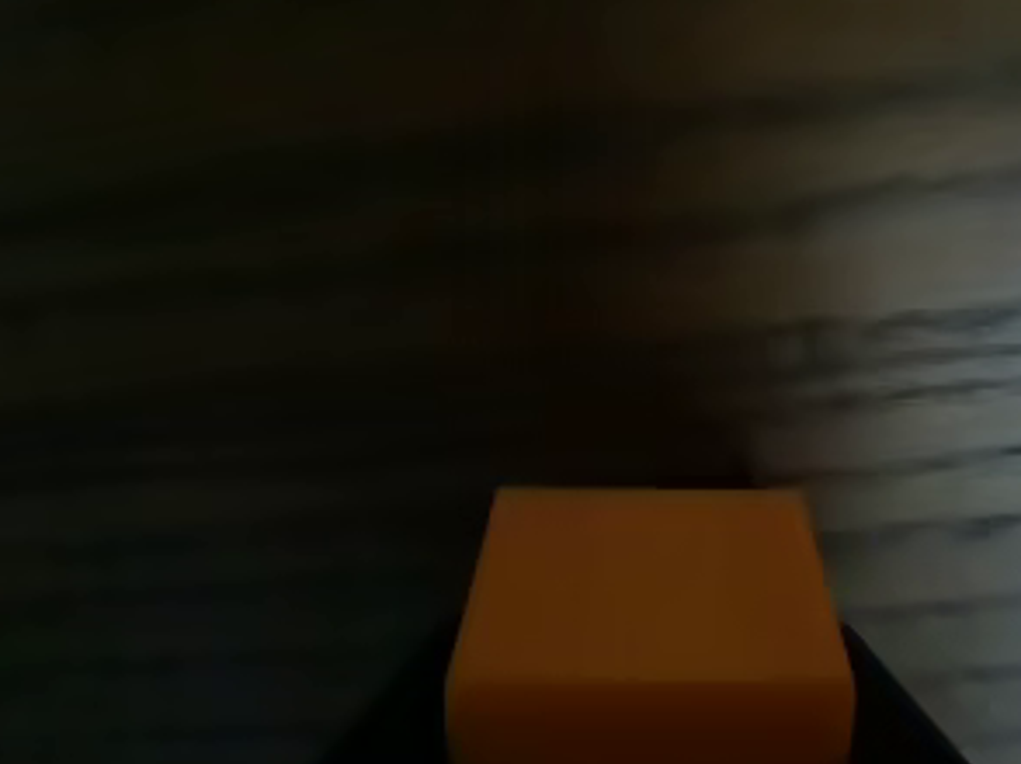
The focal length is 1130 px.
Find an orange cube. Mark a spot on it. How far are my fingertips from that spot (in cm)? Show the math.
Where the fingertips would meet: at (634, 686), depth ≈ 9.6 cm
Orange cube: at (651, 696), depth ≈ 7.0 cm
Ahead = object depth − fingertip depth = 7.0 − 9.6 = -2.6 cm
Right of the fingertips ≈ 0.1 cm
Down from the fingertips ≈ -0.9 cm
Distance = √(ahead² + right² + down²) = √((-2.6)² + 0.1² + (-0.9)²) = 2.8 cm
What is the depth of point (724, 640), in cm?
7.4
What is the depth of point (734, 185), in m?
0.093
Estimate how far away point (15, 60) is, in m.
0.088
